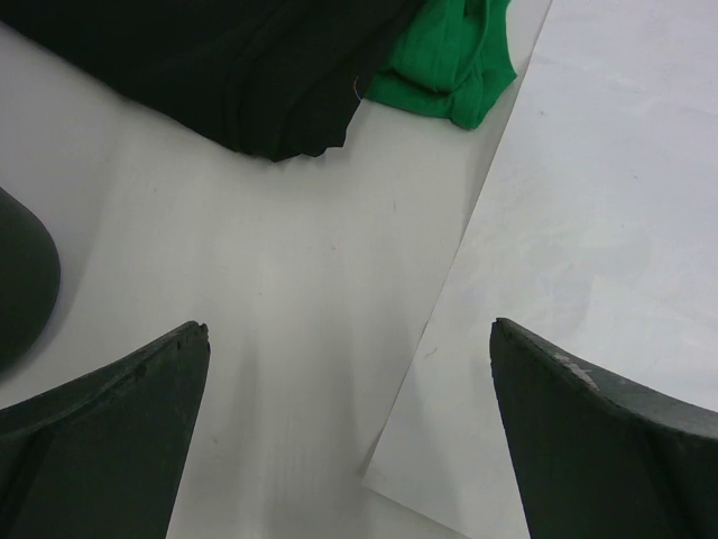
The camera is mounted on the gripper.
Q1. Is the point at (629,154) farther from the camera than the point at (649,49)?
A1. no

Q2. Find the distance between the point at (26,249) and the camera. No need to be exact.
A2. 0.18 meters

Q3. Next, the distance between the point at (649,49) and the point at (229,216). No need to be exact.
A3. 0.27 meters

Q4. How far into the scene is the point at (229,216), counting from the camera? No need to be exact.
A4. 0.23 meters

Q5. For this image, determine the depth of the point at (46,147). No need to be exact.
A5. 0.24 meters

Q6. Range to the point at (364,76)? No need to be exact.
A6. 0.22 meters

